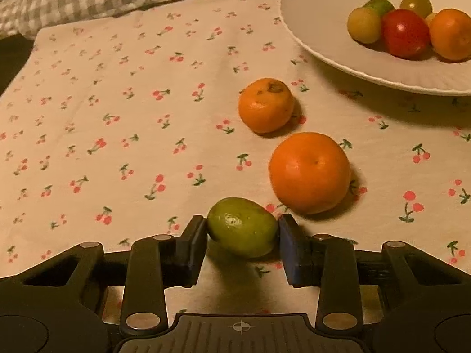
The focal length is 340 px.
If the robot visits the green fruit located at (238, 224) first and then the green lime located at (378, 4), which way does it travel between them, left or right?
right
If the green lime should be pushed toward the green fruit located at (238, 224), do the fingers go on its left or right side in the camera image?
right
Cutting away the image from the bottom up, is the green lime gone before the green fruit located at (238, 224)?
no
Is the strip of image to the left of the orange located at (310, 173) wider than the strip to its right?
yes
